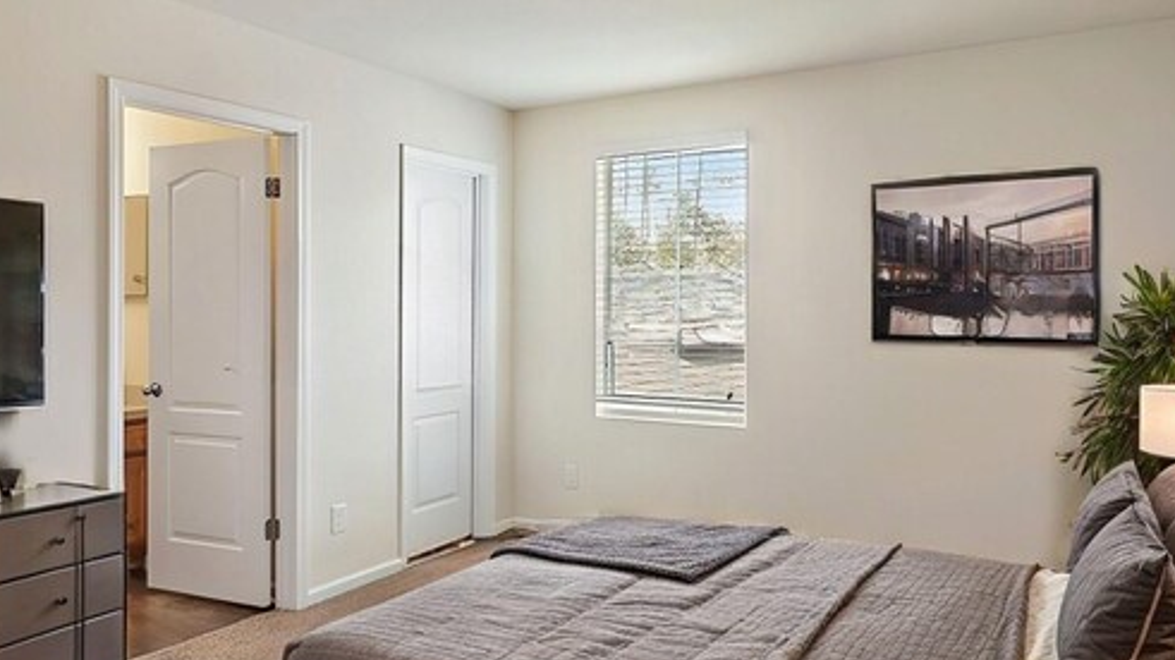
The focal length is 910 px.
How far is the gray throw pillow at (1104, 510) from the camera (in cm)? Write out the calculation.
Endpoints: (1133, 462), (1067, 570)
True span: about 33.7 cm
Span in pixels = sqrt((1133 - 1067)^2 + (570 - 462)^2) = 127 px
Depth = focal length * true span / span in pixels = 910 * 33.7 / 127 = 241.5 cm
